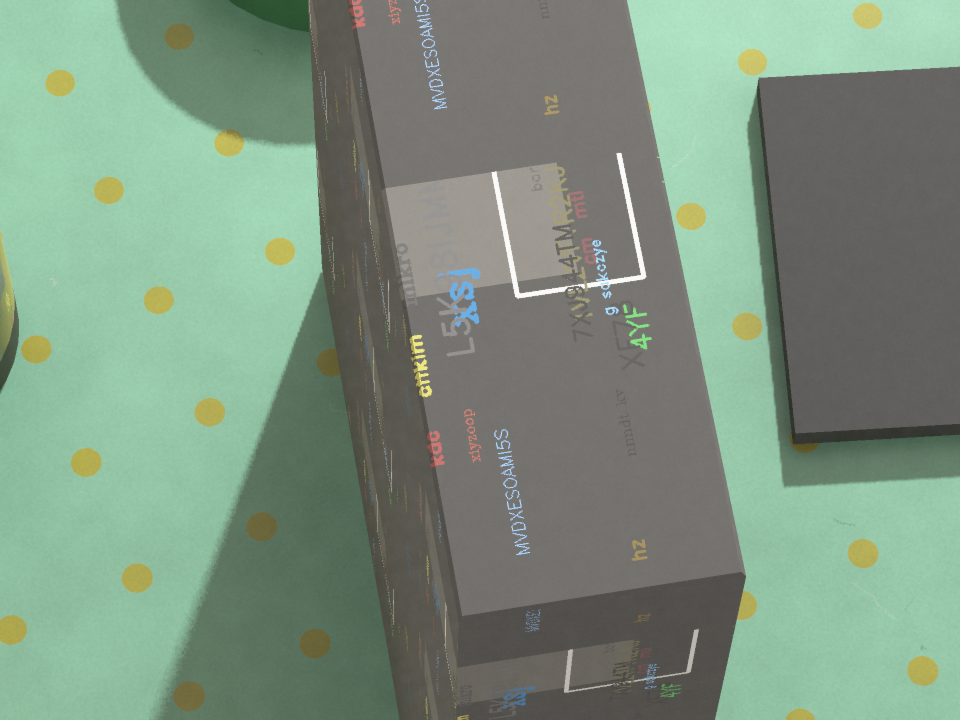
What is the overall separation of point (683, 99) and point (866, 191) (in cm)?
5.8

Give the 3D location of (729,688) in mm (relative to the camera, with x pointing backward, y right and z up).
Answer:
(-1084, 64, -84)

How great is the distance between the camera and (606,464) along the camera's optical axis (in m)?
0.79

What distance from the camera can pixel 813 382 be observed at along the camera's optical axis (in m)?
1.11

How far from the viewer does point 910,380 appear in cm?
110.9

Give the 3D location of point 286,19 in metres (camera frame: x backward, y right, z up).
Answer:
(-1.150, -0.053, 0.093)

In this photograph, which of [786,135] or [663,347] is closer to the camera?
[663,347]

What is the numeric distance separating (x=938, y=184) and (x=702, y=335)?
0.249ft

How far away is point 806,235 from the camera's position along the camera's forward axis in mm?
1124

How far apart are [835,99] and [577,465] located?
368 millimetres

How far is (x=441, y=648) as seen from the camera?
848 mm

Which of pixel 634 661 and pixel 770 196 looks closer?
pixel 634 661

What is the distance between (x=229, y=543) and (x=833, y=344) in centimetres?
16.7

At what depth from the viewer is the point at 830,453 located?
1.11m

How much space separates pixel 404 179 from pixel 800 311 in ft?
1.05

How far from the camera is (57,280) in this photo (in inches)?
44.28

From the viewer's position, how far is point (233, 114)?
1.14 m

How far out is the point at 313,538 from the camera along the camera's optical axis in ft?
3.60

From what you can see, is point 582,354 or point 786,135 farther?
point 786,135

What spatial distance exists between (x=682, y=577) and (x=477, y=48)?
116mm

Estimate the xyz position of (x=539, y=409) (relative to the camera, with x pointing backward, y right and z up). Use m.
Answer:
(-0.796, 0.011, -0.009)
